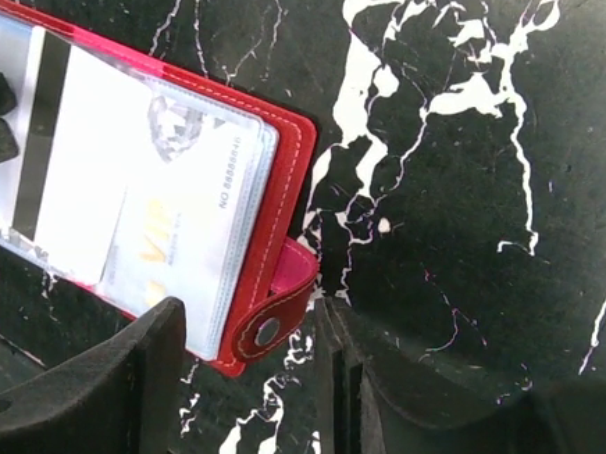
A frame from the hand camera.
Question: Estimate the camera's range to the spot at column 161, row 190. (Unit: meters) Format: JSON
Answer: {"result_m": 0.189}

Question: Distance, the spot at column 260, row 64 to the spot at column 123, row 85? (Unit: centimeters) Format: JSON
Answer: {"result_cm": 4.9}

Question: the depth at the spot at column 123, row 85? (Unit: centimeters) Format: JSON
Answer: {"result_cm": 18.5}

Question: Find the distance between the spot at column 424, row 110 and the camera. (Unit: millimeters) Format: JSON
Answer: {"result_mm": 158}

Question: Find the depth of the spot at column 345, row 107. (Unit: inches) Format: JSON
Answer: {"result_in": 6.6}

